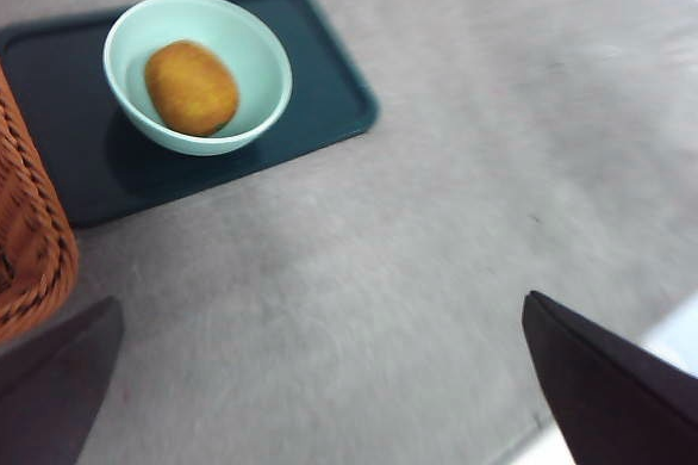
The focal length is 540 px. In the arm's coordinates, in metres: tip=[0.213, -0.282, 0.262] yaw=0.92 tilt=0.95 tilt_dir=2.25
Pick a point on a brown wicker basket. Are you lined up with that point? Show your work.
Brown wicker basket: at (5, 245)
Spot straight below the gripper: (200, 436)
Offset right in the image: about -0.124 m
Offset up in the image: about 0.093 m
Image right, in the arm's axes = (cos(yaw), sin(yaw)) = (cos(0.92), sin(0.92)) = (0.606, 0.796)
Image up, in the arm's axes = (-sin(yaw), cos(yaw)) = (-0.796, 0.606)
Move = offset right * image right + offset up * image up = -0.124 * (0.606, 0.796) + 0.093 * (-0.796, 0.606) = (-0.149, -0.042) m
New position = tip + move = (0.213, -0.282) + (-0.149, -0.042) = (0.064, -0.324) m
Distance to move = sqrt((-0.149)^2 + (-0.042)^2) = 0.155 m
Lined up (within 0.02 m)? 0.155 >= 0.02, so no
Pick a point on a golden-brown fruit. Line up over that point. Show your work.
Golden-brown fruit: at (191, 86)
Spot straight below the gripper: (200, 436)
Offset right in the image: about -0.038 m
Offset up in the image: about 0.206 m
Image right, in the arm's axes = (cos(yaw), sin(yaw)) = (cos(0.92), sin(0.92)) = (0.606, 0.796)
Image up, in the arm's axes = (-sin(yaw), cos(yaw)) = (-0.796, 0.606)
Move = offset right * image right + offset up * image up = -0.038 * (0.606, 0.796) + 0.206 * (-0.796, 0.606) = (-0.187, 0.095) m
New position = tip + move = (0.213, -0.282) + (-0.187, 0.095) = (0.026, -0.187) m
Distance to move = sqrt((-0.187)^2 + 0.095^2) = 0.210 m
Lined up before moving (within 0.02 m)? 0.210 >= 0.02, so no
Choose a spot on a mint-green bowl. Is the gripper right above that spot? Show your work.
Mint-green bowl: at (210, 20)
Spot straight below the gripper: (200, 436)
Offset right in the image: about -0.032 m
Offset up in the image: about 0.275 m
Image right, in the arm's axes = (cos(yaw), sin(yaw)) = (cos(0.92), sin(0.92)) = (0.606, 0.796)
Image up, in the arm's axes = (-sin(yaw), cos(yaw)) = (-0.796, 0.606)
Move = offset right * image right + offset up * image up = -0.032 * (0.606, 0.796) + 0.275 * (-0.796, 0.606) = (-0.238, 0.141) m
New position = tip + move = (0.213, -0.282) + (-0.238, 0.141) = (-0.025, -0.141) m
Distance to move = sqrt((-0.238)^2 + 0.141^2) = 0.277 m
Lined up (within 0.02 m)? 0.277 >= 0.02, so no
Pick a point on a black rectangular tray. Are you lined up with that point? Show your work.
Black rectangular tray: at (108, 173)
Spot straight below the gripper: (200, 436)
Offset right in the image: about -0.081 m
Offset up in the image: about 0.158 m
Image right, in the arm's axes = (cos(yaw), sin(yaw)) = (cos(0.92), sin(0.92)) = (0.606, 0.796)
Image up, in the arm's axes = (-sin(yaw), cos(yaw)) = (-0.796, 0.606)
Move = offset right * image right + offset up * image up = -0.081 * (0.606, 0.796) + 0.158 * (-0.796, 0.606) = (-0.175, 0.031) m
New position = tip + move = (0.213, -0.282) + (-0.175, 0.031) = (0.038, -0.251) m
Distance to move = sqrt((-0.175)^2 + 0.031^2) = 0.178 m
Lined up (within 0.02 m)? 0.178 >= 0.02, so no
